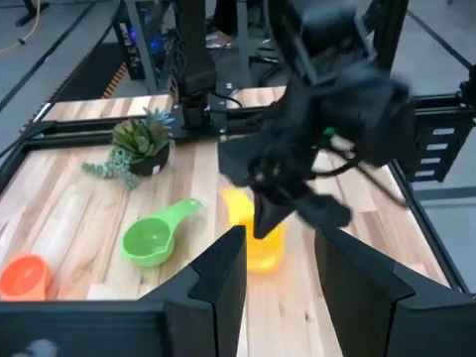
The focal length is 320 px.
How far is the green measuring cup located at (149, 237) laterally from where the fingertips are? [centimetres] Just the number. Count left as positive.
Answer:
+16
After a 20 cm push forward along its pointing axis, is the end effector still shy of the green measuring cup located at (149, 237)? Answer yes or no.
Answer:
yes
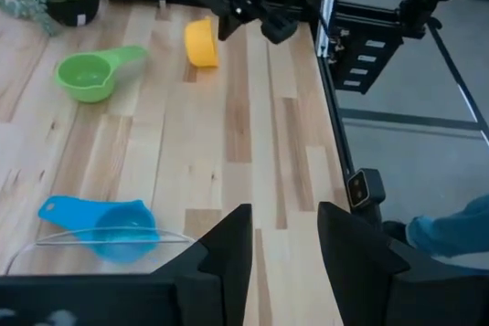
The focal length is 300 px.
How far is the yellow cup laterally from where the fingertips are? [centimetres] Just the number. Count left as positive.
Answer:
+11
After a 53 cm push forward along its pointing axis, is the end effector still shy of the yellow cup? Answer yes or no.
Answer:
no
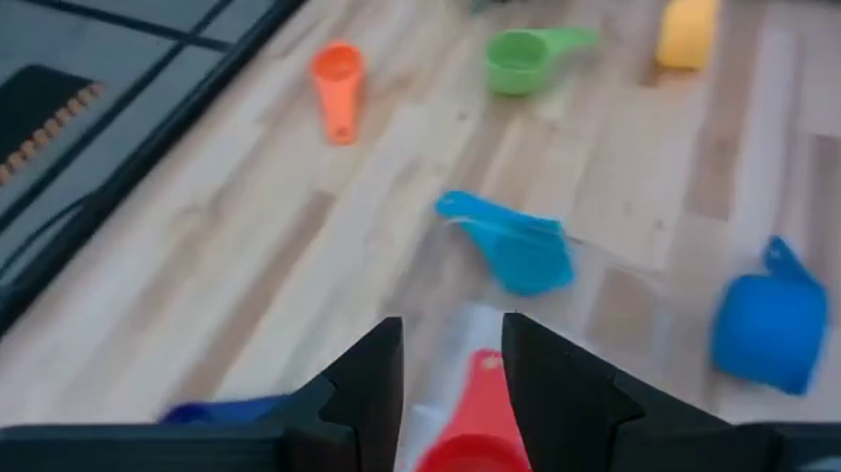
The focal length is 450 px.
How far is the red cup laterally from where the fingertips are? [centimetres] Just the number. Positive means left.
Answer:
-4
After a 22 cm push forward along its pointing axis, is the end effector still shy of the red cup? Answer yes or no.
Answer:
no
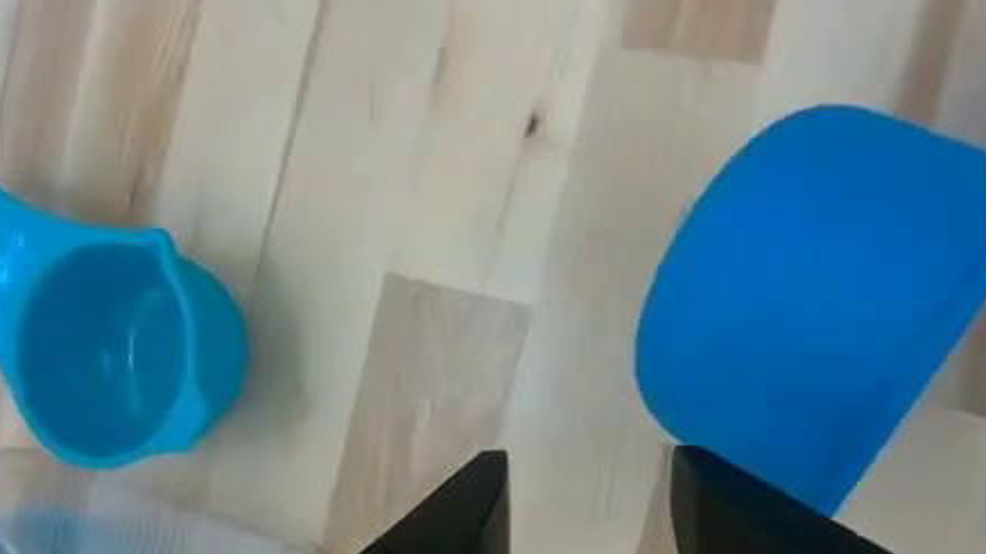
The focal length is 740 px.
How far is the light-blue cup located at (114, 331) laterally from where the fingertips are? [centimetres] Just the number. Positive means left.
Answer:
+14
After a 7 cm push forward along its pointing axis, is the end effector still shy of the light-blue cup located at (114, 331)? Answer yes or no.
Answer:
yes
